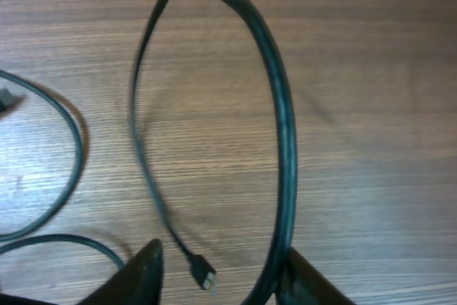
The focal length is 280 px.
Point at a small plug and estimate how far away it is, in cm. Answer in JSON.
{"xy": [202, 271], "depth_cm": 23.3}
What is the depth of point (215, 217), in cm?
24.5
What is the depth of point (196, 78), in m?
0.260
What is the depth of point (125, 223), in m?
0.238
